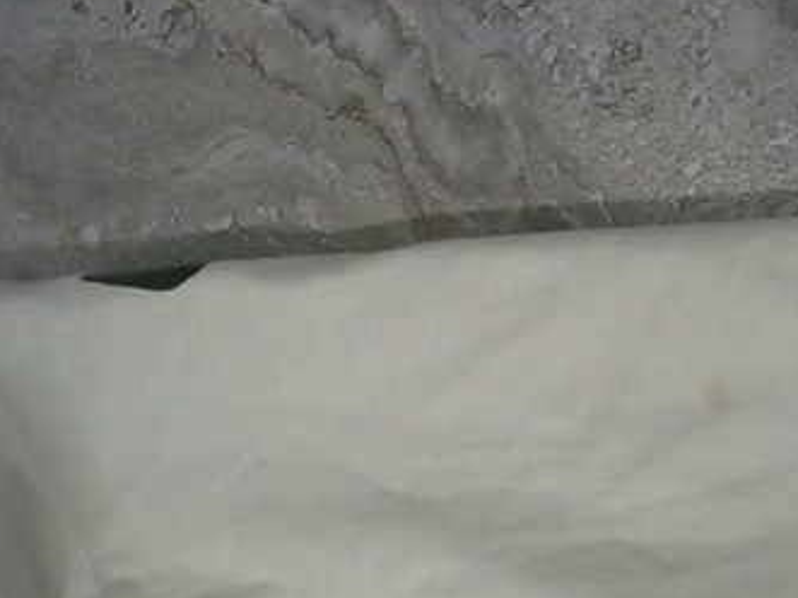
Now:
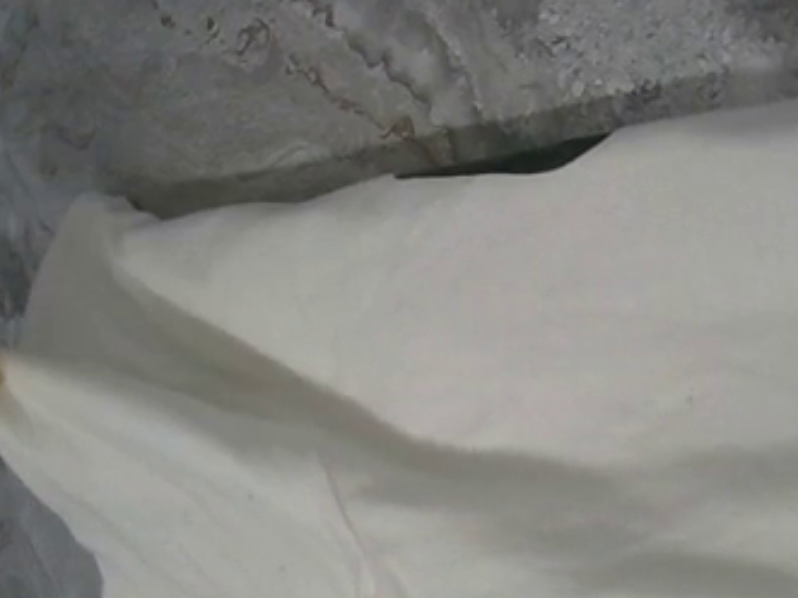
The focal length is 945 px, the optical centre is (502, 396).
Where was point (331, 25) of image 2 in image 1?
[267, 1]
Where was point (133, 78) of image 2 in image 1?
[43, 71]
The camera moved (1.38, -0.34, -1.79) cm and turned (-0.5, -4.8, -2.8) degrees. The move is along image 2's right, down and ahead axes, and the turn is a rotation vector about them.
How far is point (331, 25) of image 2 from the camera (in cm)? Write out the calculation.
In image 1: (267, 1)
Lens distortion: small
With the camera's turn undone = (267, 1) rotated by (0.5, 4.8, 2.8) degrees = (368, -11)
Shift in x = 368 - 331 = 37 px
Pixels from centre = 368 - 502 = -134 px
Depth = (focal length * move right - pixels from centre * move ahead) / shift = (945 * 1.38 - (-134) * (-1.79)) / 37 = (1304.1 - 239.86) / 37 = 1064.24 / 37 = 28.8 cm
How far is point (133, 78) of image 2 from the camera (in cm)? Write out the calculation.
In image 1: (43, 71)
Lens distortion: small
With the camera's turn undone = (43, 71) rotated by (0.5, 4.8, 2.8) degrees = (152, 54)
Shift in y = 54 - 78 = -24 px
Pixels from centre = 54 - 396 = -342 px
Depth = (focal length * move down - pixels from centre * move ahead) / shift = (945 * (-0.34) - (-342) * (-1.79)) / (-24) = (-321.3 - 612.18) / (-24) = -933.48 / (-24) = 38.9 cm
